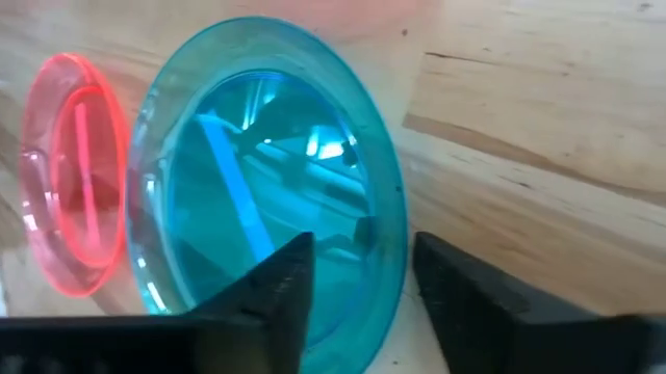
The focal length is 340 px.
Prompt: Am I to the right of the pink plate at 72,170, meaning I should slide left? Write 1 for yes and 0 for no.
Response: 1

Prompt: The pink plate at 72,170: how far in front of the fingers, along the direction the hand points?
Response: Roughly 0.099 meters ahead of the tips.

